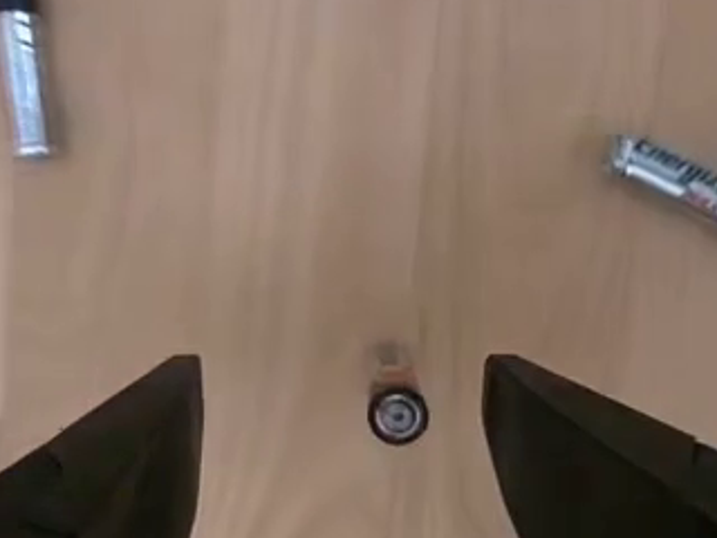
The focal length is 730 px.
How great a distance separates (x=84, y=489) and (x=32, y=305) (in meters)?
0.11

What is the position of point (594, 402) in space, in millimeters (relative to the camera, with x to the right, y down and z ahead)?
(29, 17, 93)

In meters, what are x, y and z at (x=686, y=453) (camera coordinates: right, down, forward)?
(0.034, 0.019, 0.079)

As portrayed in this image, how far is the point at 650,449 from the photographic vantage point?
7.9 centimetres

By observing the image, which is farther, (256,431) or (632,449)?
(256,431)

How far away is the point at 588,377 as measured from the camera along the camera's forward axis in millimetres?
164

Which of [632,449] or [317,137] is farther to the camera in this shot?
[317,137]

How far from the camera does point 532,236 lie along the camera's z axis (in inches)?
6.34

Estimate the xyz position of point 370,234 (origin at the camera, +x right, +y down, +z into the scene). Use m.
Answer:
(0.002, -0.008, 0.160)

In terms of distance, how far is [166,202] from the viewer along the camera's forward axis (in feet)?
0.52

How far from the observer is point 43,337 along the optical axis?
0.527 feet

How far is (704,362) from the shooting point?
0.16 m

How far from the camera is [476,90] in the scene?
15.8 cm

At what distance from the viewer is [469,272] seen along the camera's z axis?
0.16 m

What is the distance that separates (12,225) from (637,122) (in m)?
0.14

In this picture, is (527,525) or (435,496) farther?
(435,496)

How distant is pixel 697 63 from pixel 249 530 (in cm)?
14.1

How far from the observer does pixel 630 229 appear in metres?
0.16

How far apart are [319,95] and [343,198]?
2.3 centimetres

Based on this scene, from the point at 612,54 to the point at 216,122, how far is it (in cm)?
8.5

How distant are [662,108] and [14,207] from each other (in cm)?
14.3
